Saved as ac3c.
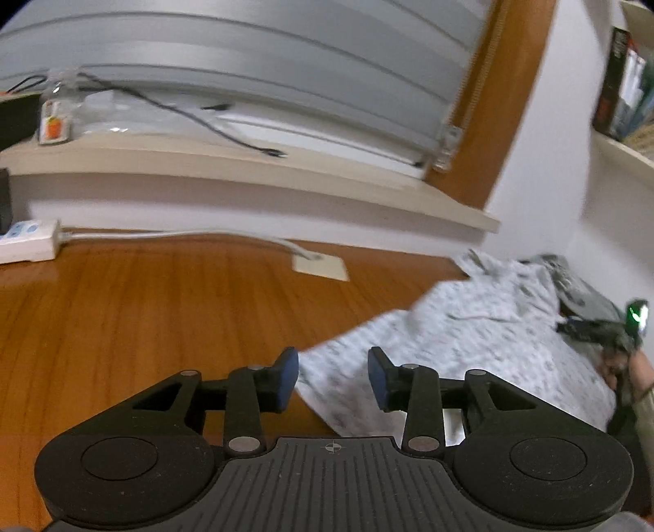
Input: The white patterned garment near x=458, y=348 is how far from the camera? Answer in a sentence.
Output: The white patterned garment near x=458, y=348 sits 31.0 cm from the camera.
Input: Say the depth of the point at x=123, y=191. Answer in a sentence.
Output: Relative to the camera, the point at x=123, y=191 sits at a depth of 28.8 cm.
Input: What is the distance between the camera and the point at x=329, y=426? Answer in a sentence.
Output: Looking through the camera, the point at x=329, y=426 is about 19.6 cm away.
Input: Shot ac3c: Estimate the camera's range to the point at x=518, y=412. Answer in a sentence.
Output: The depth at the point at x=518, y=412 is 6.5 cm.
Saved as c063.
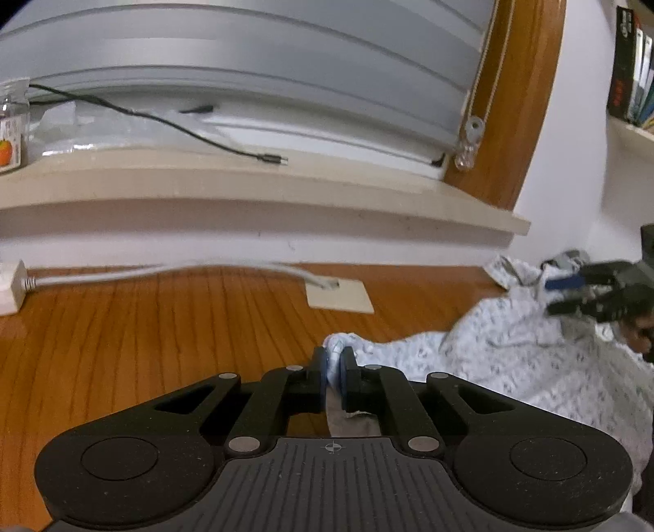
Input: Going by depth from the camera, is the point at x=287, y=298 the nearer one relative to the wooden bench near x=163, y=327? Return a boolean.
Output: False
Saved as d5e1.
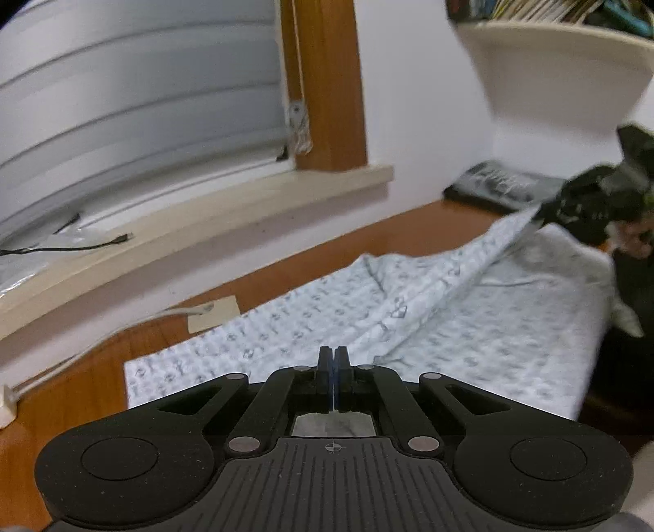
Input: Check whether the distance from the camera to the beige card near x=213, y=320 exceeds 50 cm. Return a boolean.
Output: False
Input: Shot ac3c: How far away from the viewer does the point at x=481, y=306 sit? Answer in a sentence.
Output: Looking through the camera, the point at x=481, y=306 is about 36.4 cm away.
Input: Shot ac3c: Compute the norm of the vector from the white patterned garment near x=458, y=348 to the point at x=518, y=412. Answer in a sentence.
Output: Measured point to point, the white patterned garment near x=458, y=348 and the point at x=518, y=412 are 26.3 cm apart.
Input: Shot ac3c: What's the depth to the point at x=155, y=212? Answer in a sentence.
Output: The point at x=155, y=212 sits 32.0 cm from the camera.
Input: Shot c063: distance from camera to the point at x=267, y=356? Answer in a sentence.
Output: The point at x=267, y=356 sits 22.2 cm from the camera.
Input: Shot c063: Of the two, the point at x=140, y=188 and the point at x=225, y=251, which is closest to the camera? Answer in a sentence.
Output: Comparing the point at x=140, y=188 with the point at x=225, y=251, the nearer to the camera is the point at x=140, y=188.
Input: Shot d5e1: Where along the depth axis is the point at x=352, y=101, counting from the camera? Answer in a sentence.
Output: The camera sees the point at x=352, y=101 at a depth of 41.4 cm.
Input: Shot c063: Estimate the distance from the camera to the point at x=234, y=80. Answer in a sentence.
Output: The point at x=234, y=80 is at a depth of 27.0 cm.
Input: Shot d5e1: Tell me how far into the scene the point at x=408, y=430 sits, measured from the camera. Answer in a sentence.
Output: The z-distance from the camera to the point at x=408, y=430 is 6.3 cm.
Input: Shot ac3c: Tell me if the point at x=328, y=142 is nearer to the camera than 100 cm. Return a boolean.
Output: True
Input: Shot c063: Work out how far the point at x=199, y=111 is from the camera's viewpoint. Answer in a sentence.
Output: From where the picture was taken, the point at x=199, y=111 is about 28.5 cm away.
